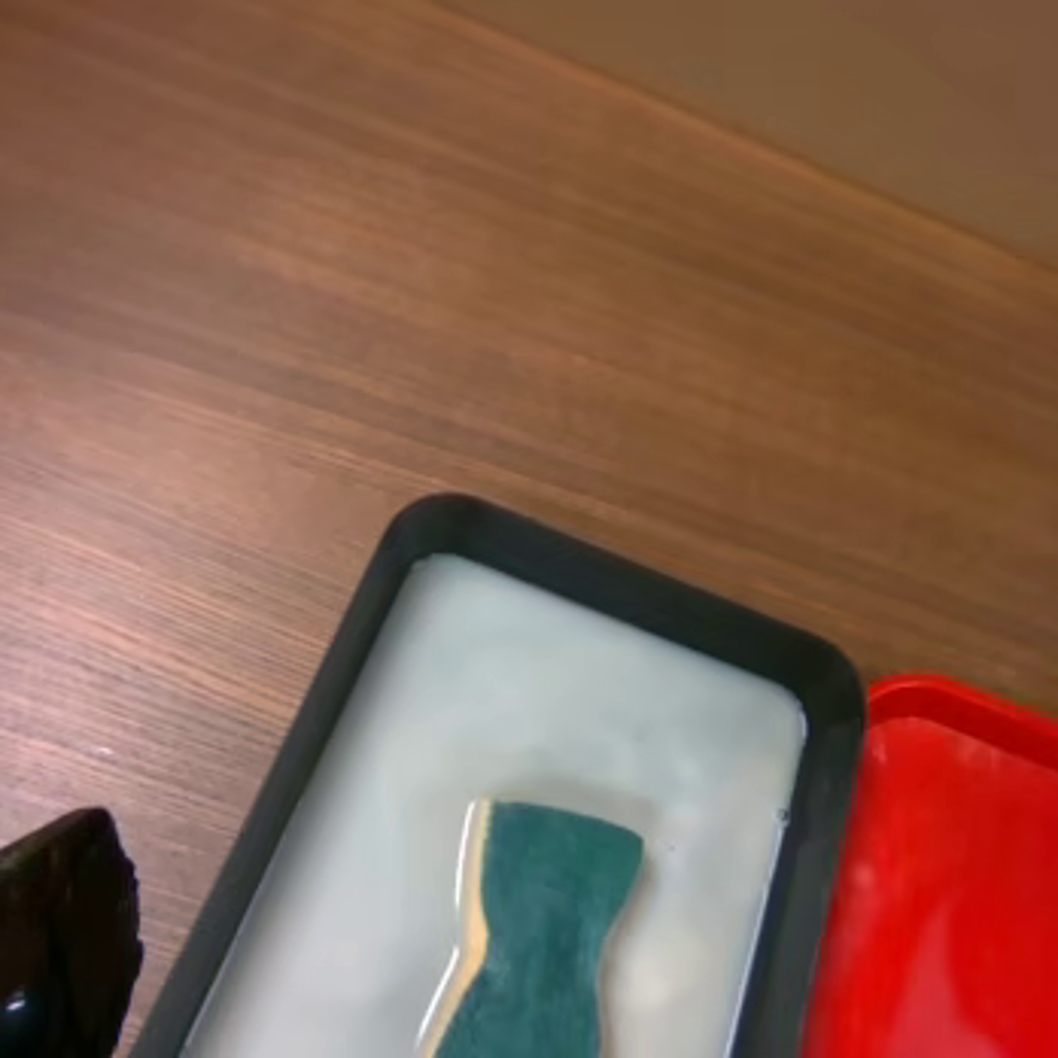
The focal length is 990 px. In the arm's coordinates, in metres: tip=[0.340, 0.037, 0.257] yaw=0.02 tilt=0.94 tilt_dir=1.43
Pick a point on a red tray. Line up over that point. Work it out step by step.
Red tray: pixel (974, 968)
Spot straight below the gripper: (445, 966)
Offset right in the image ≈ 0.197 m
Offset up in the image ≈ 0.002 m
Image right, in the arm's axes = (cos(yaw), sin(yaw)) = (cos(0.02), sin(0.02)) = (1.000, 0.020)
Image up, in the arm's axes = (-sin(yaw), cos(yaw)) = (-0.020, 1.000)
Move = offset right * image right + offset up * image up = 0.197 * (1.000, 0.020) + 0.002 * (-0.020, 1.000) = (0.197, 0.006) m
Target = tip + move = (0.340, 0.037) + (0.197, 0.006) = (0.537, 0.043) m
Length of the move = sqrt(0.197^2 + 0.006^2) = 0.197 m
Lined up to begin with (within 0.02 m)? 0.197 >= 0.02, so no
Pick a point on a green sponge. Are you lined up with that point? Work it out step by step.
Green sponge: pixel (548, 858)
Spot straight below the gripper: (445, 966)
Offset right in the image ≈ 0.029 m
Offset up in the image ≈ 0.031 m
Image right, in the arm's axes = (cos(yaw), sin(yaw)) = (cos(0.02), sin(0.02)) = (1.000, 0.020)
Image up, in the arm's axes = (-sin(yaw), cos(yaw)) = (-0.020, 1.000)
Move = offset right * image right + offset up * image up = 0.029 * (1.000, 0.020) + 0.031 * (-0.020, 1.000) = (0.028, 0.032) m
Target = tip + move = (0.340, 0.037) + (0.028, 0.032) = (0.368, 0.069) m
Length of the move = sqrt(0.028^2 + 0.032^2) = 0.043 m
Lined up (within 0.02 m)? 0.043 >= 0.02, so no
